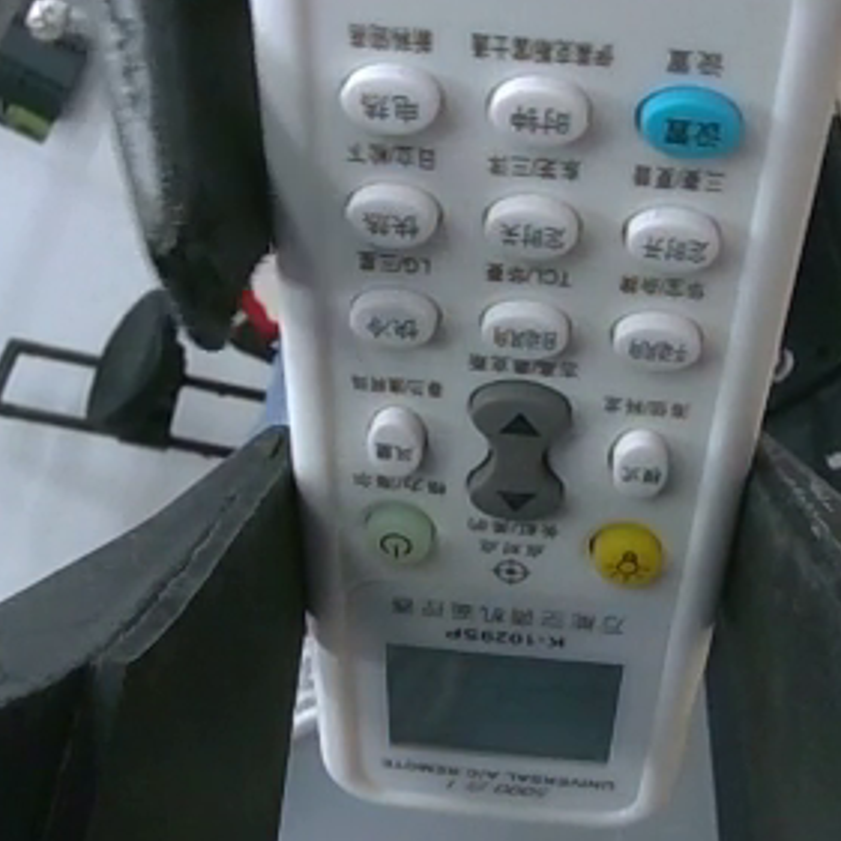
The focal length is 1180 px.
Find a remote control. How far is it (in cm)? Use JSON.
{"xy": [522, 324], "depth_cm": 11.1}
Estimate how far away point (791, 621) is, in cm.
10.9
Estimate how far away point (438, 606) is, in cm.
13.5
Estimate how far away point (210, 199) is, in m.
0.095
